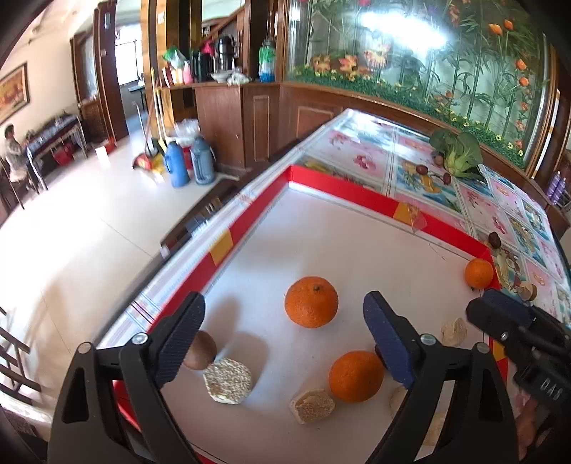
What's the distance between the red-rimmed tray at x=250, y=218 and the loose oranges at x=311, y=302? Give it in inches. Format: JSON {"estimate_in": 3.7}
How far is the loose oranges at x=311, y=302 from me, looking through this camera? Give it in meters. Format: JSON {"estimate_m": 0.123}
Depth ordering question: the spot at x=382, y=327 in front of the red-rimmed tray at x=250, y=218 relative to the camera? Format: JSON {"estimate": true}
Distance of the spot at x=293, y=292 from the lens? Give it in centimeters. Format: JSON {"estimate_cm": 12.8}
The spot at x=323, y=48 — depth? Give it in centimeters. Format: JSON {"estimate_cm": 93.7}
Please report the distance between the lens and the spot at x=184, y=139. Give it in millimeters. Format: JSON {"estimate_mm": 1442}
